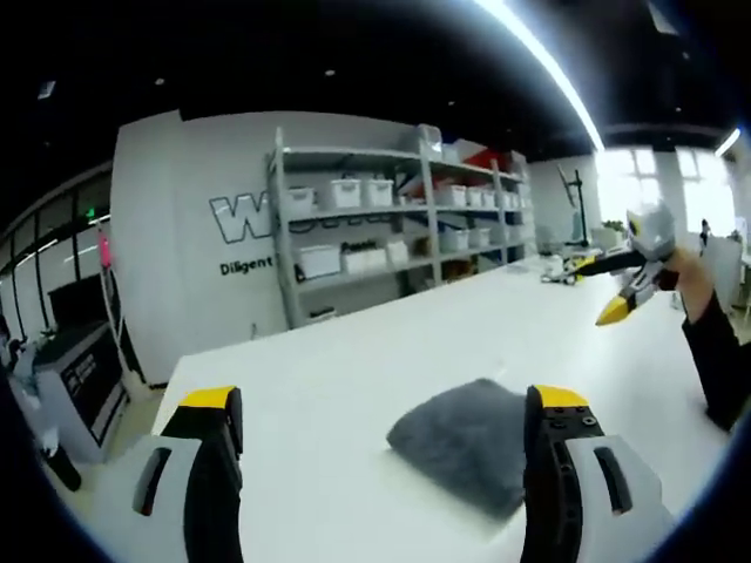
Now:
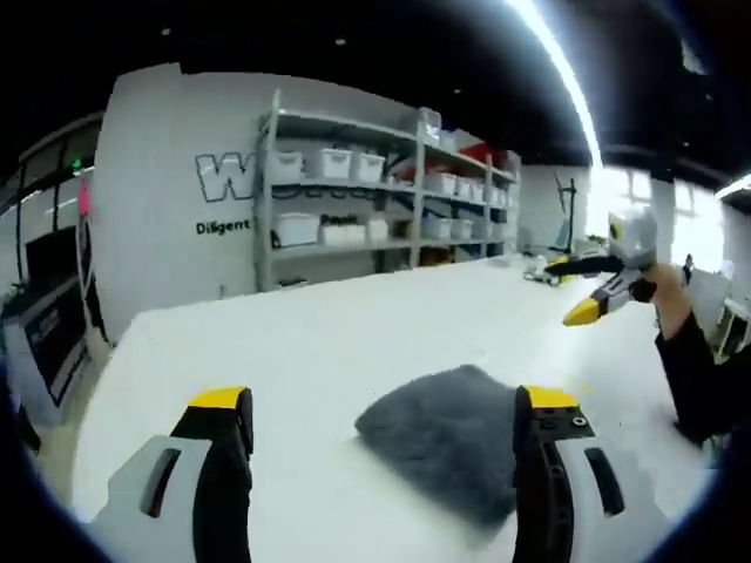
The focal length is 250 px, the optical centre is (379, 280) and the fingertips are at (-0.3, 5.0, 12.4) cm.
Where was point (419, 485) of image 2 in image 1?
[442, 485]
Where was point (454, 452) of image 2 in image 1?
[471, 454]
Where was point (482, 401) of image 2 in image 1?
[496, 409]
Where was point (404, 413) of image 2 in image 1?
[426, 424]
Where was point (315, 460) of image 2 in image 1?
[353, 470]
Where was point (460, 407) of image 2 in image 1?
[476, 415]
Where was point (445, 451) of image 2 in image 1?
[462, 454]
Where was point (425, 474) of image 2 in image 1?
[446, 475]
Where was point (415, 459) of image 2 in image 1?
[437, 462]
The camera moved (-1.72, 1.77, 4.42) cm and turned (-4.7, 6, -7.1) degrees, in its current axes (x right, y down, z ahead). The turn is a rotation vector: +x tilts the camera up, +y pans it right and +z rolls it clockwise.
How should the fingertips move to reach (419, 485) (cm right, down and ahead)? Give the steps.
In image 1: (442, 485)
Lens distortion: too large to triangulate
Depth by eye ≈ 17.6 cm
Right of the camera ≈ 3.8 cm
Down from the camera ≈ 19.5 cm
From the fingertips = (right, down, depth) - fingertips = (3.8, 19.5, 17.6) - (-0.3, 5.0, 12.4) = (4.1, 14.5, 5.2) cm
Would closing now pinch that exact spot? no
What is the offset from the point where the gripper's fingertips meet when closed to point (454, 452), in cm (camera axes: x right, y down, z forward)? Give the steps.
In image 1: (471, 454)
Lens distortion: large, but it has little effect on this depth
With the camera's turn undone = (471, 454) rotated by (4.7, -6, 7.1) degrees = (419, 429)
Parallax in x = 419 - 454 = -35 px
Pixels from centre = 419 - 379 = 40 px
Depth = (focal length · move right - pixels from centre · move ahead) / parallax = (250 · (-1.72) - 40 · 4.42) / (-35) = (-430 - 176.8) / (-35) = -606.8 / (-35) = 17.3 cm
Right of the camera ≈ 6.5 cm
Down from the camera ≈ 15.0 cm
From the fingertips = (right, down, depth) - fingertips = (6.5, 15.0, 17.3) - (-0.3, 5.0, 12.4) = (6.8, 10.0, 4.9) cm
Would closing now pinch that exact spot? no
